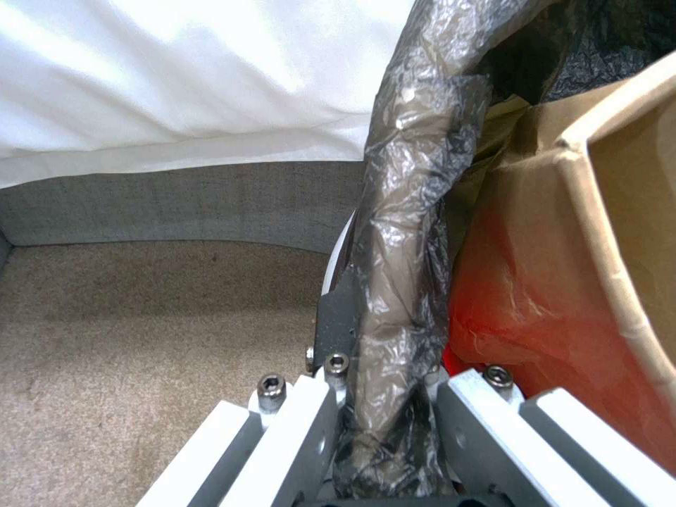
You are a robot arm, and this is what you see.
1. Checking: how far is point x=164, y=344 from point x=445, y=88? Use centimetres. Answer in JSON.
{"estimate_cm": 53.1}
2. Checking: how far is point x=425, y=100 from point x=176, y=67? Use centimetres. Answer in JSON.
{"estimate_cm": 17.7}
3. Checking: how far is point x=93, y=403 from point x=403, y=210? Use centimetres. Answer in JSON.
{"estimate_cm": 54.0}
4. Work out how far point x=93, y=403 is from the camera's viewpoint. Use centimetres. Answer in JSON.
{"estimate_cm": 47.4}
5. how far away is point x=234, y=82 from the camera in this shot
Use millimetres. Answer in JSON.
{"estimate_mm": 227}
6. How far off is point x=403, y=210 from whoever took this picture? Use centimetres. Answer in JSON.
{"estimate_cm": 10.2}
